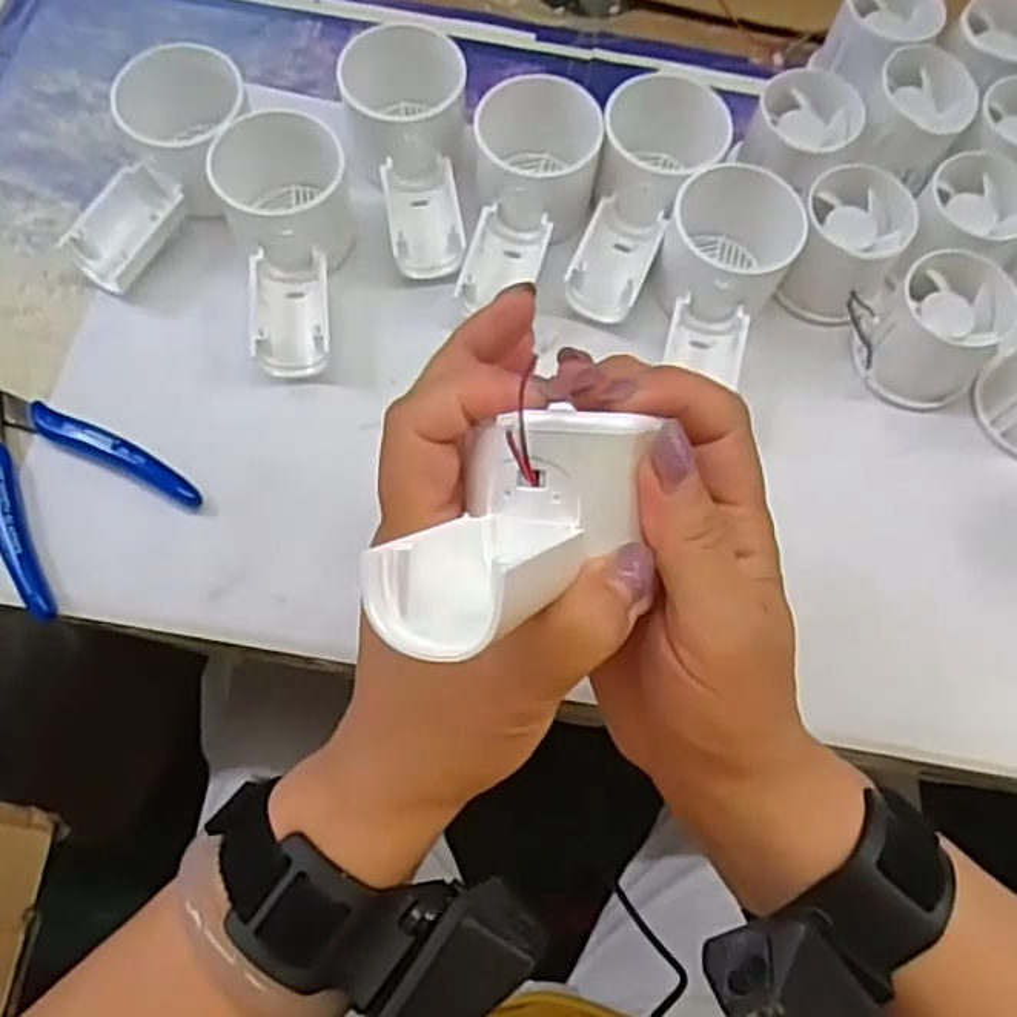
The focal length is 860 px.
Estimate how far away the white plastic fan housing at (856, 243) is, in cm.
41.5
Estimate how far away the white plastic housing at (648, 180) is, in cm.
41.6
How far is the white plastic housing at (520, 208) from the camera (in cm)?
41.9
